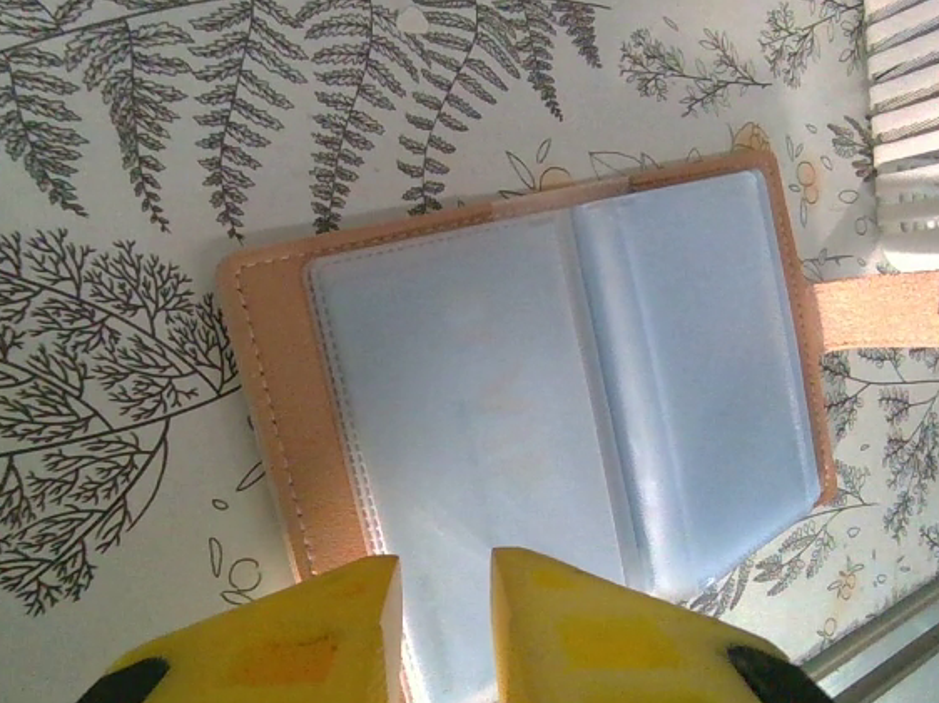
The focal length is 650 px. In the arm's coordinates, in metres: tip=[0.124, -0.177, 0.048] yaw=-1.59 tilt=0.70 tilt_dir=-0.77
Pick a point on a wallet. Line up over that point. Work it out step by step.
Wallet: at (565, 373)
Spot straight below the gripper: (363, 537)
Offset right in the picture ≈ 0.045 m
Offset up in the picture ≈ 0.030 m
Picture right, in the arm's axes = (cos(yaw), sin(yaw)) = (cos(-1.59), sin(-1.59)) = (-0.019, -1.000)
Picture up, in the arm's axes = (-sin(yaw), cos(yaw)) = (1.000, -0.019)
Move = offset right · picture right + offset up · picture up = 0.045 · (-0.019, -1.000) + 0.030 · (1.000, -0.019) = (0.029, -0.046) m
New position = tip + move = (0.124, -0.177) + (0.029, -0.046) = (0.153, -0.223) m
Distance to move = √(0.029² + (-0.046)²) = 0.054 m
Already lined up (within 0.02 m)? 0.054 ≥ 0.02, so no
